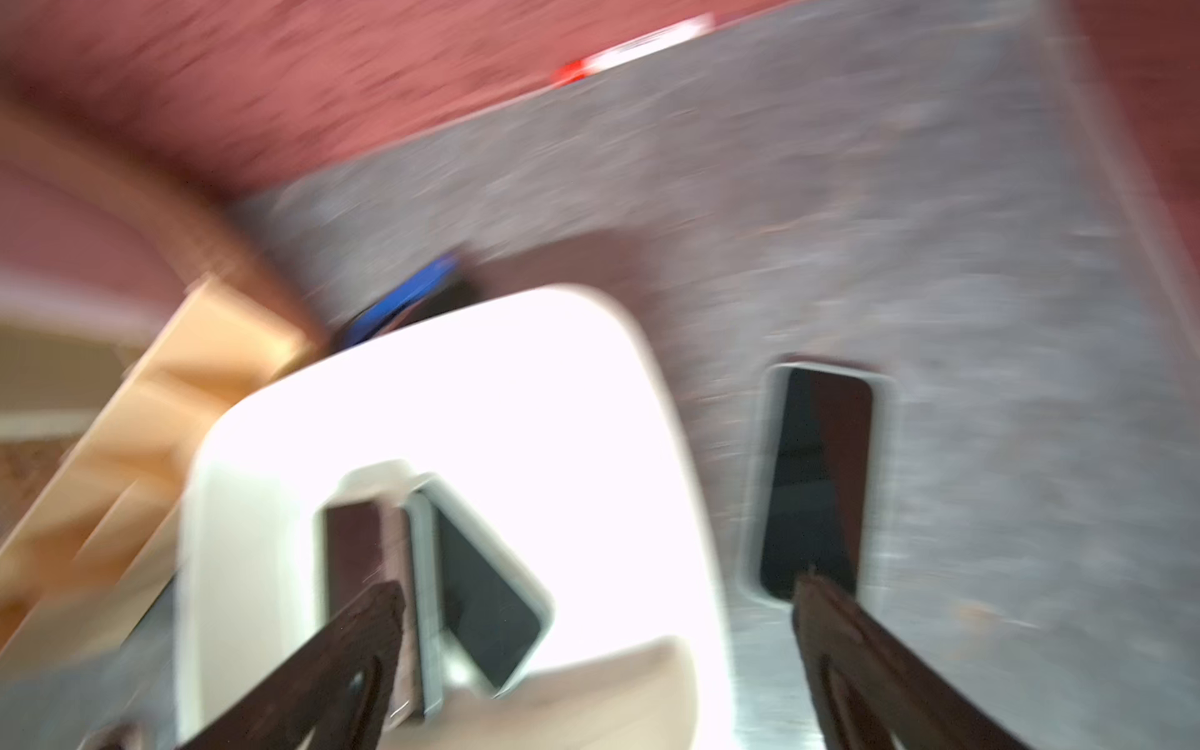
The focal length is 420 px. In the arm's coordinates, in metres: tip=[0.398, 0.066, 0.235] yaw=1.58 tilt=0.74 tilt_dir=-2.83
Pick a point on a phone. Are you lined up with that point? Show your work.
Phone: pixel (814, 475)
Going straight down, the gripper lands at: (665, 532)
Error right in the image ≈ 0.095 m
Error up in the image ≈ 0.030 m
Image right, in the arm's axes = (cos(yaw), sin(yaw)) = (cos(1.58), sin(1.58)) = (-0.009, 1.000)
Image up, in the arm's axes = (-sin(yaw), cos(yaw)) = (-1.000, -0.009)
Move = error right × image right + error up × image up = 0.095 × (-0.009, 1.000) + 0.030 × (-1.000, -0.009) = (-0.031, 0.095) m
Goal = tip + move = (0.398, 0.066) + (-0.031, 0.095) = (0.367, 0.161) m
Length of the move = √((-0.031)² + 0.095²) = 0.100 m
Lined up (within 0.02 m)? 0.100 ≥ 0.02, so no
